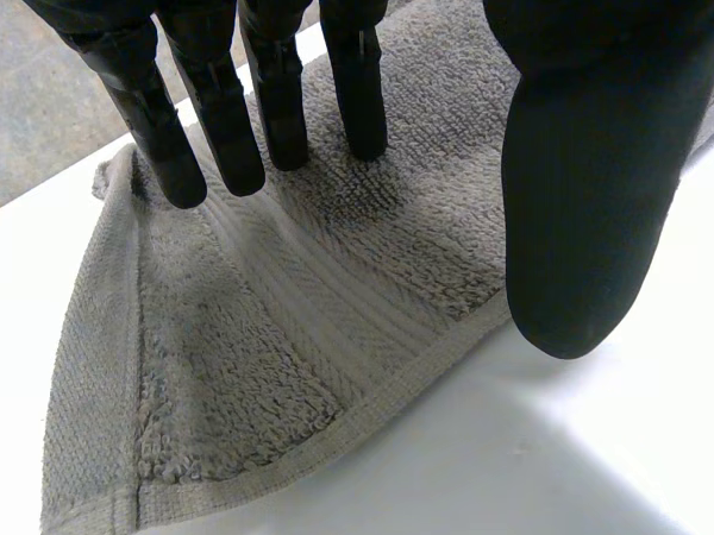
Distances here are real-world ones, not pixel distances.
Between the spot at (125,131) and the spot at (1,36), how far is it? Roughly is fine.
16 cm.
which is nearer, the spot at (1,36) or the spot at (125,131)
The spot at (1,36).
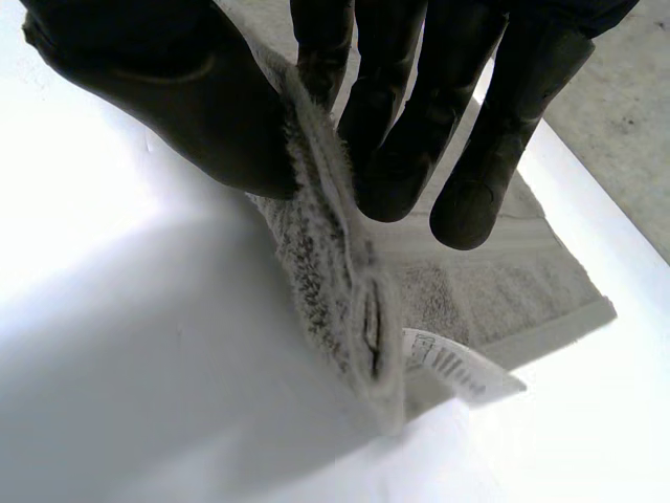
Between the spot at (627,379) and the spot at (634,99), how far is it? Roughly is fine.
43 cm.
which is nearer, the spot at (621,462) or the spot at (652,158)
The spot at (621,462).
